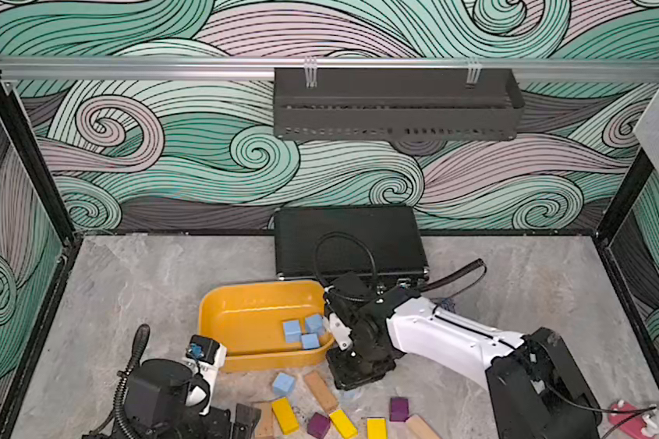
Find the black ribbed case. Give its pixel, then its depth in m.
(352, 248), 0.949 m
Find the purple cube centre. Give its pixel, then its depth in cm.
(317, 427), 92.9 cm
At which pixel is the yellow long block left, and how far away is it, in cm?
(286, 418), 95.2 cm
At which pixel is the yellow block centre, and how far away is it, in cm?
(340, 419), 95.0 cm
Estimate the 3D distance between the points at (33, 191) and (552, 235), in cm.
110.1
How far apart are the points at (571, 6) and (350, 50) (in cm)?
35.8
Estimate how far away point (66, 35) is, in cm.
95.0
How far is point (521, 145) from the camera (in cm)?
111.4
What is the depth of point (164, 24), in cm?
93.4
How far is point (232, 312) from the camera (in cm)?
109.0
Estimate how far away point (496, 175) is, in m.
1.178
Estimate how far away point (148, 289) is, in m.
1.137
